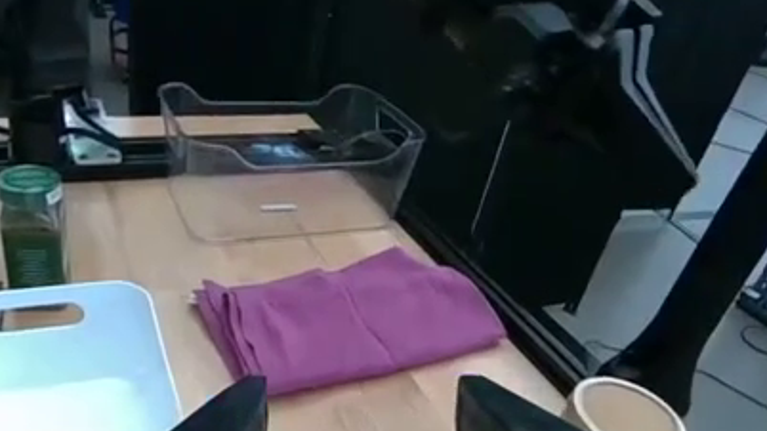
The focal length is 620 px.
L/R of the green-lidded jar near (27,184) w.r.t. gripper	Left.
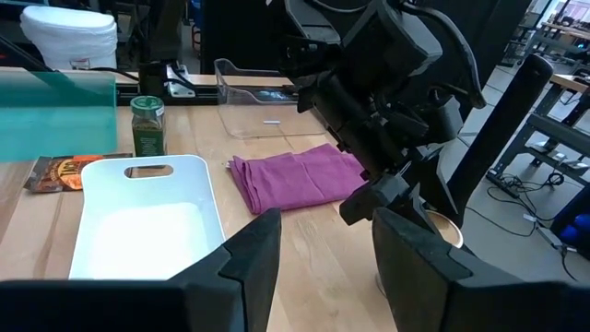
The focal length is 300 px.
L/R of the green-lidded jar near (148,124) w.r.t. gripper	Left.
